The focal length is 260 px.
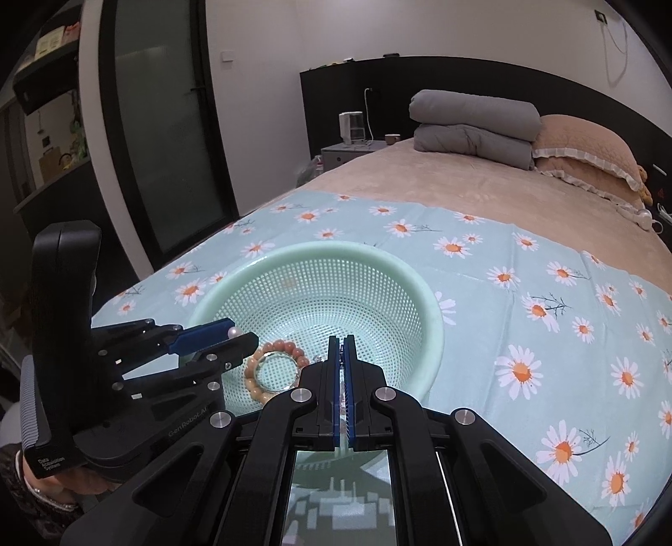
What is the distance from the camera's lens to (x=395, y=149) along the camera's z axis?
1.076 meters

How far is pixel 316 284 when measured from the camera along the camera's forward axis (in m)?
0.288

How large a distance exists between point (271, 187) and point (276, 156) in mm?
252

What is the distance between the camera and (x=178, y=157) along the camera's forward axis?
3.923 feet

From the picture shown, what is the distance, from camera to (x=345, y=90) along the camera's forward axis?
60.53 inches

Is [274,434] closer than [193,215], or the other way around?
[274,434]

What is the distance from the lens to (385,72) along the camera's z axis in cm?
129.8

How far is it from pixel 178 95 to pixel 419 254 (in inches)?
62.94

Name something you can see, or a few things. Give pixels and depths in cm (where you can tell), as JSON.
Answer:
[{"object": "clear bangle", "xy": [277, 374]}, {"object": "pearl", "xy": [233, 333], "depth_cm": 18.4}]

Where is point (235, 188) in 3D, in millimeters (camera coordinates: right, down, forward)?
(-693, -629, 1615)

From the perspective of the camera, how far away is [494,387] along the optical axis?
7.60 inches

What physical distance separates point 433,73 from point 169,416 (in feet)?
6.005

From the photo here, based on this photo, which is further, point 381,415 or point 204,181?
point 204,181

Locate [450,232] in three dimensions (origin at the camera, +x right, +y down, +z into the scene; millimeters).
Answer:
(206, -84, 427)

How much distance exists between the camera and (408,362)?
0.199m

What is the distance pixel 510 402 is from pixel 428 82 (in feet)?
5.700

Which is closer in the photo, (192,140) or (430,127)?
(430,127)

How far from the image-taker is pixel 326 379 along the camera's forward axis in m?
0.090
